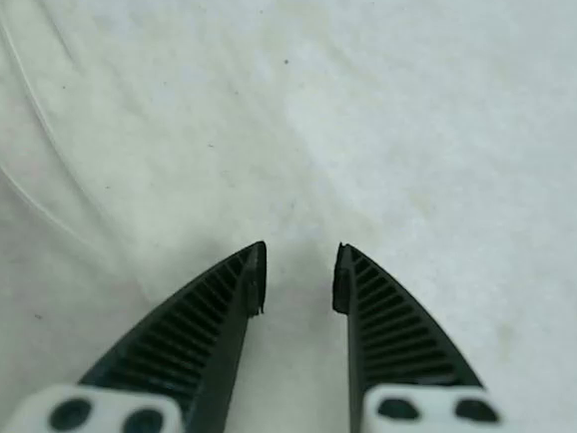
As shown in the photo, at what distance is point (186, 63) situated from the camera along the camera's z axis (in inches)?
6.09

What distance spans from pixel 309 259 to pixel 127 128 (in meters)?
0.077

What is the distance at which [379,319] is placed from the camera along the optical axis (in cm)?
10.2

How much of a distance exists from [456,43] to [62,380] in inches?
6.71

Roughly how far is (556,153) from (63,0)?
0.175 meters

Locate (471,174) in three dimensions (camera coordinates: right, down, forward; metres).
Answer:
(0.059, -0.014, 0.145)

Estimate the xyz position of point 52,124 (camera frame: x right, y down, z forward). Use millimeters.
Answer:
(-81, -32, 156)

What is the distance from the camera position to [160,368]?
0.087 meters

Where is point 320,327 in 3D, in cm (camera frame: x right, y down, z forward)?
(1.0, 3.6, 14.4)

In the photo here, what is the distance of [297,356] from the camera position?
143mm

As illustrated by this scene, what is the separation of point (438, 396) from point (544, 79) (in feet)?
0.394

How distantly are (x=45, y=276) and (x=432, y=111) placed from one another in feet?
0.458

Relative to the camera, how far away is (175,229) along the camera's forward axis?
150 millimetres

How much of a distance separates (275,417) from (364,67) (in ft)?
0.385

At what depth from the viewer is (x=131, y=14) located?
0.157 meters

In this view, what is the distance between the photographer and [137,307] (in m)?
0.149

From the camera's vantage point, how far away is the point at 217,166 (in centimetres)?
15.1

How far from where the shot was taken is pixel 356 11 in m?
0.153
